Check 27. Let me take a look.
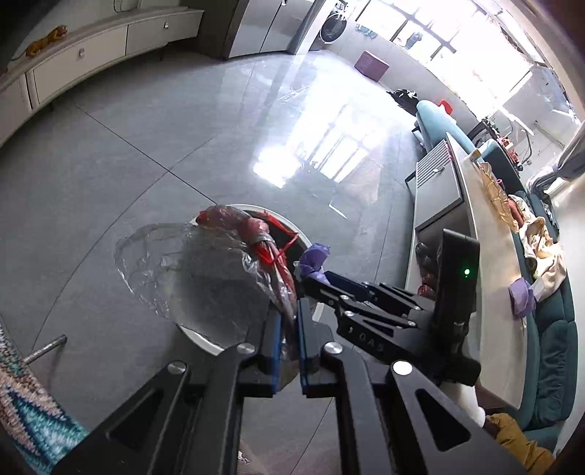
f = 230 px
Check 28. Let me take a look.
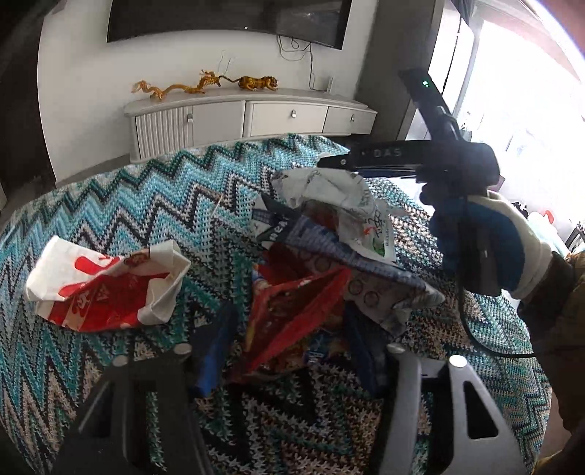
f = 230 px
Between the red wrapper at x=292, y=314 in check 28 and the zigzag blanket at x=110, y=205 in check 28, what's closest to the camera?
The red wrapper.
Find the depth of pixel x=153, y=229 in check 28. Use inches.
Approx. 7 inches.
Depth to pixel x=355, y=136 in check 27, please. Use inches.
Approx. 47 inches.
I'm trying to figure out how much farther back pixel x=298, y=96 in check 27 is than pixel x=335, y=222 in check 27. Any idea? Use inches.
Approx. 15 inches.
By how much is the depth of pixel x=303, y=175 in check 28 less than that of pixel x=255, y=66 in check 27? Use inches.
43 inches.
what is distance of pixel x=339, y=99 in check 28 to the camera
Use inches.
Approx. 56 inches.
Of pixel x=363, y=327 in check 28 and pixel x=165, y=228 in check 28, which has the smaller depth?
Pixel x=363, y=327 in check 28.
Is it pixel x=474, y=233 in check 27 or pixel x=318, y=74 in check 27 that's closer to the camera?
Pixel x=474, y=233 in check 27.
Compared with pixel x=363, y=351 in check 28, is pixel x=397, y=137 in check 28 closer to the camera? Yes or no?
No.
